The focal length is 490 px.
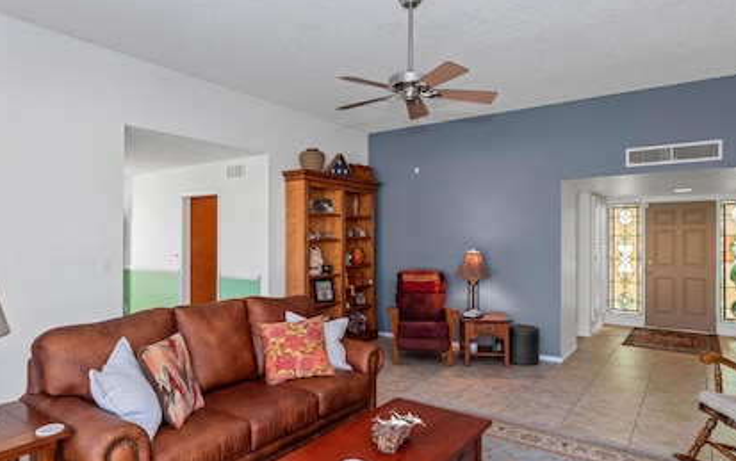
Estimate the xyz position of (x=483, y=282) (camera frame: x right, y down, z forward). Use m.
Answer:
(1.39, 0.65, 6.05)

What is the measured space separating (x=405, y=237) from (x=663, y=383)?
3.28 m

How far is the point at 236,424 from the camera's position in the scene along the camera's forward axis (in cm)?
235

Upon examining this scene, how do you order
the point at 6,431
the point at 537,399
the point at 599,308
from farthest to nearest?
the point at 599,308, the point at 537,399, the point at 6,431

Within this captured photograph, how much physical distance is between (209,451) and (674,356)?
573 cm

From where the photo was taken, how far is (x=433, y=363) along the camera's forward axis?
540cm

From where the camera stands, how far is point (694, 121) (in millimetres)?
4944

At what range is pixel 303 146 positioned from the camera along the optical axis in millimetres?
5961

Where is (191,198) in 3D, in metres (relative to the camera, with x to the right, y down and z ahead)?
(-2.42, -0.42, 6.53)

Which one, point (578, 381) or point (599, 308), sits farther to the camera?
point (599, 308)

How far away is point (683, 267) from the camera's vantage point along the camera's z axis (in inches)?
299

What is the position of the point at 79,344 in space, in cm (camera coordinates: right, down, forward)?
(-148, 59, 236)

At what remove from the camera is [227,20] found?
3.44m

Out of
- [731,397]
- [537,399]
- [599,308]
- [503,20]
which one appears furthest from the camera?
[599,308]

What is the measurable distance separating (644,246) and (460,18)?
19.8ft

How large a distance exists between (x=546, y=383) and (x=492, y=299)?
1.43 meters

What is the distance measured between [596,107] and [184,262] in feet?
17.4

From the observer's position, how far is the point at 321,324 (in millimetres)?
3375

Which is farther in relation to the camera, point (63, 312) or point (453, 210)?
point (453, 210)

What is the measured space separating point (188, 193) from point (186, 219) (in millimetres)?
382

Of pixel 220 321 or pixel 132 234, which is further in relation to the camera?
pixel 132 234

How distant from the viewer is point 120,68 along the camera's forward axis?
13.2 ft

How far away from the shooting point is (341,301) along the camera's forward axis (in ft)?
19.5
